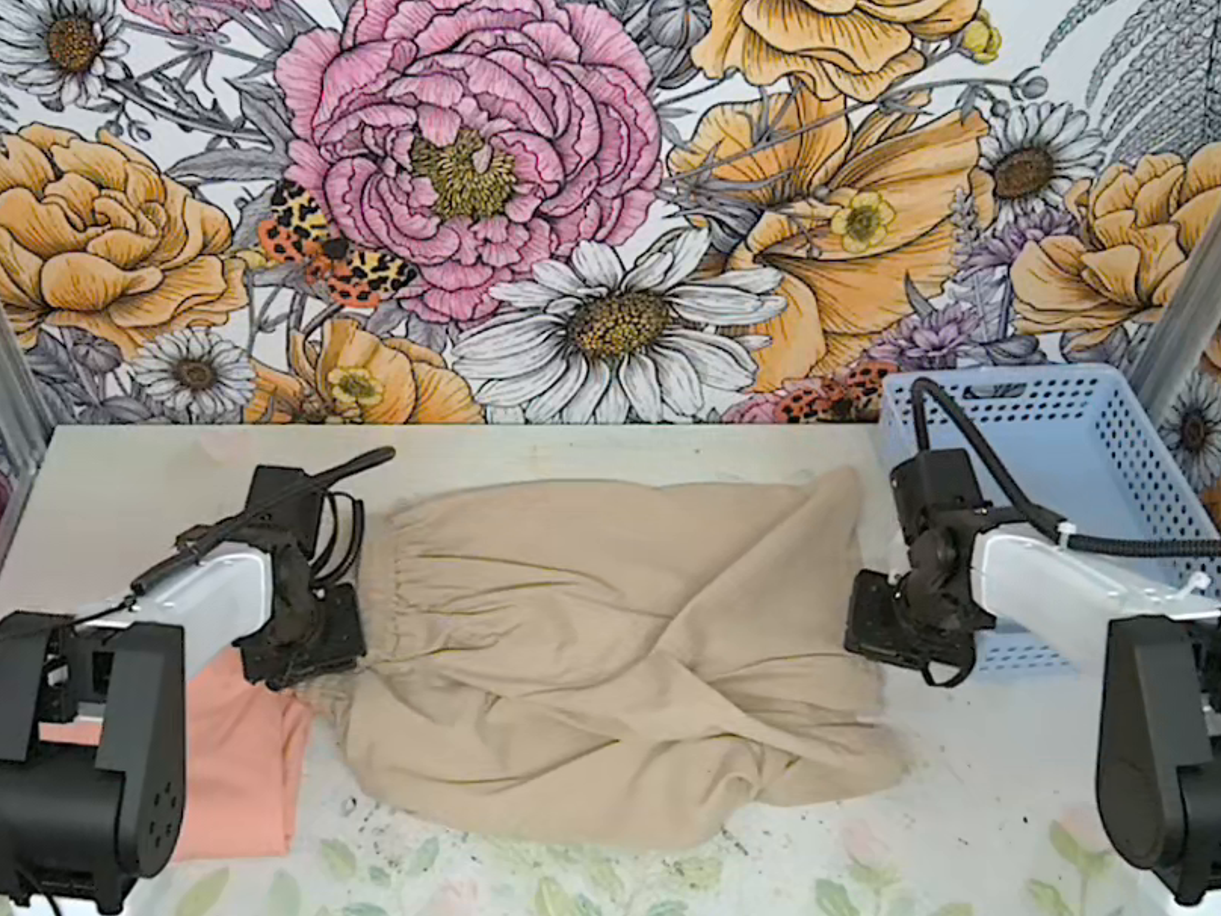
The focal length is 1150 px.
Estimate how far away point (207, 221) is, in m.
1.08
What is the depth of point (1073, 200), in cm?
106.6
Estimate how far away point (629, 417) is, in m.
1.27
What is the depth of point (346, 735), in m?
0.96
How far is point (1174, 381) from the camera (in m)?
1.18
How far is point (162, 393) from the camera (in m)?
1.24
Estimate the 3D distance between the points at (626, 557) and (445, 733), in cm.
25.7
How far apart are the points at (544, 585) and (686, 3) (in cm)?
50.7
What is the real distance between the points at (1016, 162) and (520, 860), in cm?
75.6
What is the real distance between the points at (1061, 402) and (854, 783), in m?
0.51
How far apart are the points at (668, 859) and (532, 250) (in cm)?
57.6
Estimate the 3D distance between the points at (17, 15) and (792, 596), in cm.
83.3
